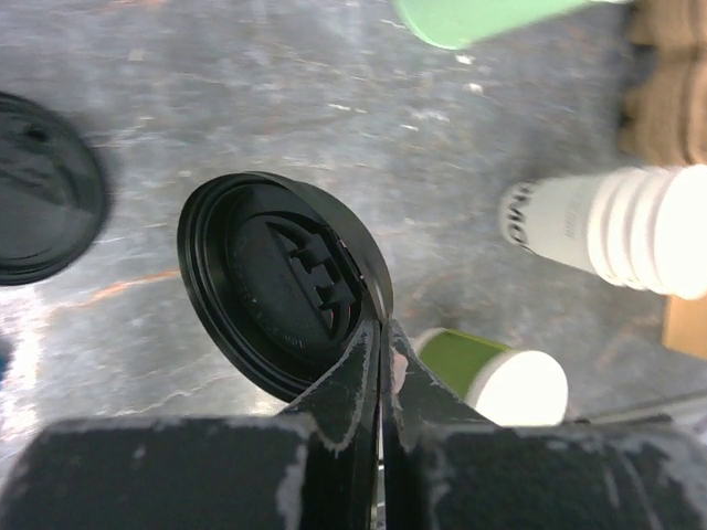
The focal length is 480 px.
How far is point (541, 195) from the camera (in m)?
0.41
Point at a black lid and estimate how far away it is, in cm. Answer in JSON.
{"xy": [9, 203], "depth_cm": 23.7}
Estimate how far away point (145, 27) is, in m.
0.28
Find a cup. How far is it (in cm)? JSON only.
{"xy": [510, 381], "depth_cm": 33.1}
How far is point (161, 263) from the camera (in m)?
0.31
